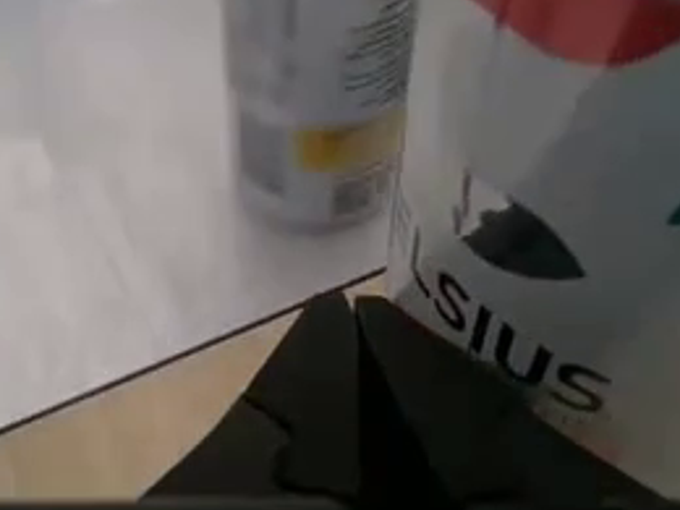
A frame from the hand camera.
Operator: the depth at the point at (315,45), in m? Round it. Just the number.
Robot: 0.23
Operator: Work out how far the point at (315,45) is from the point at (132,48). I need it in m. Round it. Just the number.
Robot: 0.15
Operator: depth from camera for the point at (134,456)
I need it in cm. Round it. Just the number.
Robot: 18
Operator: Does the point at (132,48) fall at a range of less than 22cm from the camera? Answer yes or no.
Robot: No
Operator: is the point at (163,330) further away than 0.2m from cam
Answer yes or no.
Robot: Yes
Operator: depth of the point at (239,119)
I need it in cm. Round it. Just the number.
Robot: 27
